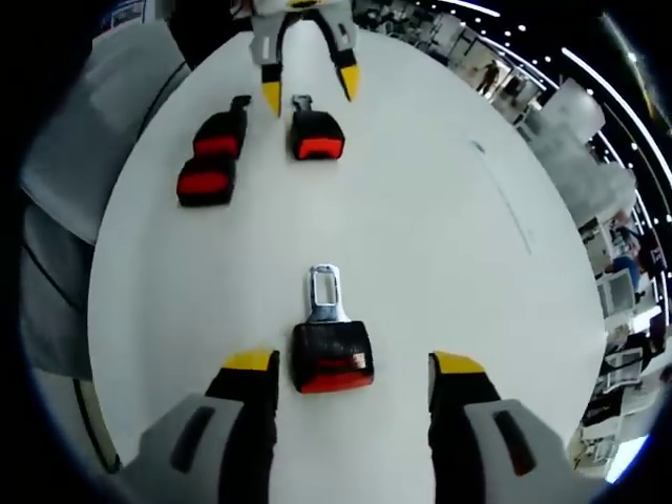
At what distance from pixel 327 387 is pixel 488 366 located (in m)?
0.18

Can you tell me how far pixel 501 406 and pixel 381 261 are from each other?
0.16m

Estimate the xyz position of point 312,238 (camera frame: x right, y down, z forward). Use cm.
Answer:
(-2.6, -1.6, 18.9)

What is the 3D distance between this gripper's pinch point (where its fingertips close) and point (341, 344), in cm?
1.3

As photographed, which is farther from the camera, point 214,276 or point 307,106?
point 307,106

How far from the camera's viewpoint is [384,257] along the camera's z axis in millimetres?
200

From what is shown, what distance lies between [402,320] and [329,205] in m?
0.12

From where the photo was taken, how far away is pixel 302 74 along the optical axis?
1.076 ft

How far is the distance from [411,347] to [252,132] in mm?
288

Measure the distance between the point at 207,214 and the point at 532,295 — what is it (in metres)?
0.44

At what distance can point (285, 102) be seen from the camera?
10.50 inches

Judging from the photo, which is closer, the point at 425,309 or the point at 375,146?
the point at 425,309

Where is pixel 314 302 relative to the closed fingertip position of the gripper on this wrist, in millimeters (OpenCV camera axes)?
(-26, -28, 37)

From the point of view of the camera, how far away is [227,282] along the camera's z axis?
0.15 m

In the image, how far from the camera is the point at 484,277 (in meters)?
0.23

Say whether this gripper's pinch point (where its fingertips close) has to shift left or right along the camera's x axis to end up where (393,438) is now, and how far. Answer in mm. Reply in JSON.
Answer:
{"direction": "right", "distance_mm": 37}

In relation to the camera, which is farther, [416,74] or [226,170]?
[416,74]

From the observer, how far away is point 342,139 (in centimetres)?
21.1

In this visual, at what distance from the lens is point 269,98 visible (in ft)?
0.61

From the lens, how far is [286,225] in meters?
0.19

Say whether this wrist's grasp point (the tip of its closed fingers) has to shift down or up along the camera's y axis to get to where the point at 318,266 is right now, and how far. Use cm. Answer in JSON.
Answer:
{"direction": "up", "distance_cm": 5.5}

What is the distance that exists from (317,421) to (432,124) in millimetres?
487

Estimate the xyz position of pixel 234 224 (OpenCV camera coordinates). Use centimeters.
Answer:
(-9.4, -2.9, 17.5)

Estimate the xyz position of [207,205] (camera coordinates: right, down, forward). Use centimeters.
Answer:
(-12.5, -4.8, 17.3)

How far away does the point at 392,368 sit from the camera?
0.16 meters

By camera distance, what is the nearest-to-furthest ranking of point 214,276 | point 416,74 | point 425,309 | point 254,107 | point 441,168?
point 214,276, point 425,309, point 254,107, point 441,168, point 416,74

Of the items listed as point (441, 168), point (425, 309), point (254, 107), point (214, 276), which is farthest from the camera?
point (441, 168)
